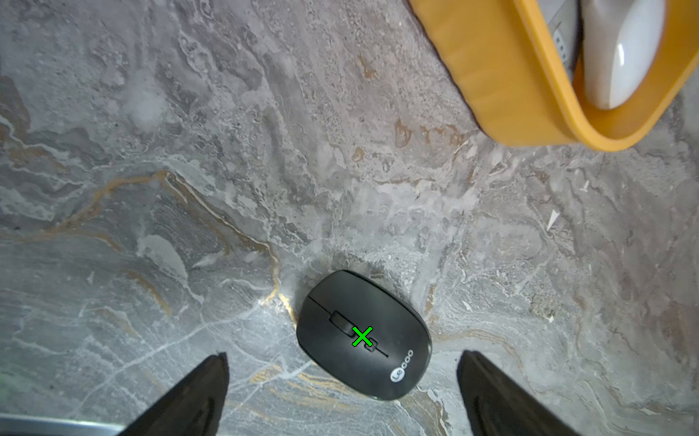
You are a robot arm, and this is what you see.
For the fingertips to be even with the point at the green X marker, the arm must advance 4 cm.
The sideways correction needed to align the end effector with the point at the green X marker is 1 cm to the right.
